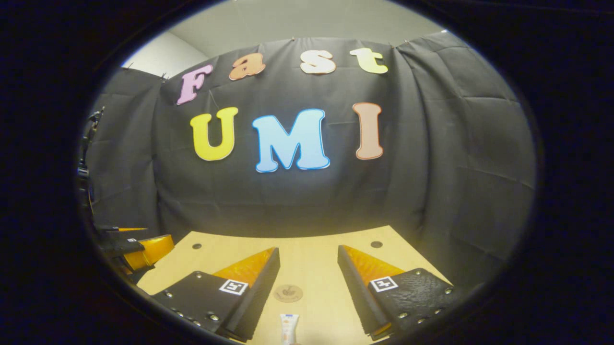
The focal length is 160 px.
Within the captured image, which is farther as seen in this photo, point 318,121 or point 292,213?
point 292,213

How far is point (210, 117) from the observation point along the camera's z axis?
0.681m

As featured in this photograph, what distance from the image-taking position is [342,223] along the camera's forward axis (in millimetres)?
759

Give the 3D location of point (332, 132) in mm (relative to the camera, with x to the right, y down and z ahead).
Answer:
(128, -271, 635)

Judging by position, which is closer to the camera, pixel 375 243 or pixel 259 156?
pixel 375 243

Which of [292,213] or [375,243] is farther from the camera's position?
[292,213]

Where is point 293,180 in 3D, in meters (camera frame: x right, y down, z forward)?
(-0.043, -0.035, 0.711)

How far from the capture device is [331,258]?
0.538 m

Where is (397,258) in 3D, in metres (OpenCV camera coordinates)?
(0.352, 0.297, 0.454)

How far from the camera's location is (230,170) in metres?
0.740

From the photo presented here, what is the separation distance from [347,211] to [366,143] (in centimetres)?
37.5

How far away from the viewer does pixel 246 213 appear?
790 millimetres

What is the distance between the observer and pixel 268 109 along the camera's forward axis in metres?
0.635

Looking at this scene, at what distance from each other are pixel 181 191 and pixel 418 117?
1455 millimetres

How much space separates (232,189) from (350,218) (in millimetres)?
627

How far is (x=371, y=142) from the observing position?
0.638 meters

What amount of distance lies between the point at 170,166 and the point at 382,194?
1.287m

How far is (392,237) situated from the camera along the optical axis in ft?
1.945

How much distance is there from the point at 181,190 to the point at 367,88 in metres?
1.263

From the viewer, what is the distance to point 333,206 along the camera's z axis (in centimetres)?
73.0

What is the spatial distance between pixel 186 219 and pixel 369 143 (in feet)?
4.014
